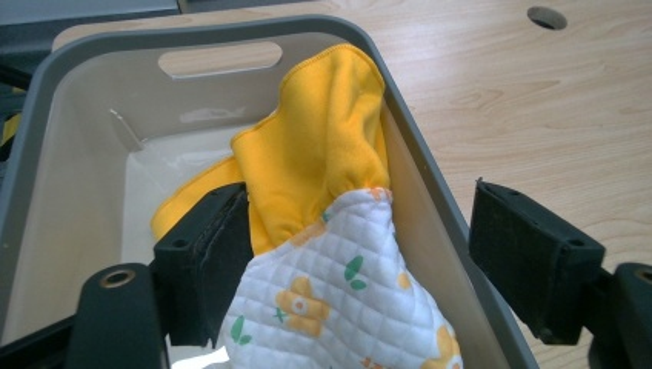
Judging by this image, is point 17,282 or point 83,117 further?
point 83,117

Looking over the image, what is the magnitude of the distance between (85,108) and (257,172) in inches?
4.72

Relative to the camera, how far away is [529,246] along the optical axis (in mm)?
75

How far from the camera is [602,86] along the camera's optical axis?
0.35 meters

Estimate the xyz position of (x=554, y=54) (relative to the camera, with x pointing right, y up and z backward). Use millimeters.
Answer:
(255, 146, -370)

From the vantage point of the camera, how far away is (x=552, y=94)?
335 mm

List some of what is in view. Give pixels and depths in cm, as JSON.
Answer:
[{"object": "grey bin", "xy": [76, 46], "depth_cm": 19.5}, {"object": "cloth", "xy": [323, 223], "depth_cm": 16.7}]

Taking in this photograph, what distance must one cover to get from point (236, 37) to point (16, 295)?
177 millimetres

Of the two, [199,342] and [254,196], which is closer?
[199,342]

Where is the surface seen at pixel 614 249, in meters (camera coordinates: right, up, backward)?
(0.216, -0.049, -0.249)

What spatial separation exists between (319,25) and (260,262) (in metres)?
0.16

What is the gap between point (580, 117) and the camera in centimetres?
32.1

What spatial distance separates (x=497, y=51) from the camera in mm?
365

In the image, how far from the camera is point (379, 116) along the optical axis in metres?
0.19

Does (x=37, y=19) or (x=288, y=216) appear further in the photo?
(x=37, y=19)

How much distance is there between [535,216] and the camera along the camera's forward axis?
7.7 cm

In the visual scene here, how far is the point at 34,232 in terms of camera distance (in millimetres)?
149

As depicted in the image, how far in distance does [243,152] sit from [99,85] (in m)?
0.11
